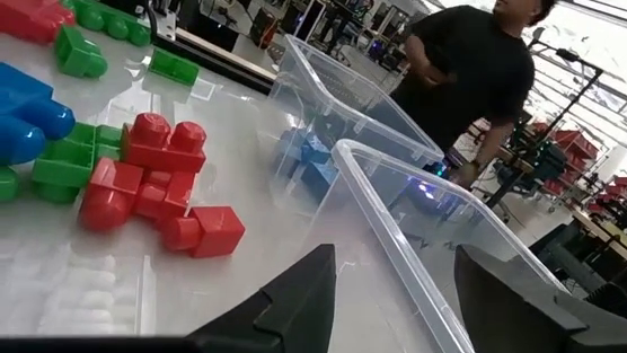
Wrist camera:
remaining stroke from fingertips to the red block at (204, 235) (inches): 6.7
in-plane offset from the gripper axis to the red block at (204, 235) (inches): 5.3 left, 2.8 down
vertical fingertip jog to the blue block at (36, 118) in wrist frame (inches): 0.9 up
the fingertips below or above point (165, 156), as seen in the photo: below
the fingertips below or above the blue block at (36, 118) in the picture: below
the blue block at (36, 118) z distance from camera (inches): 9.6
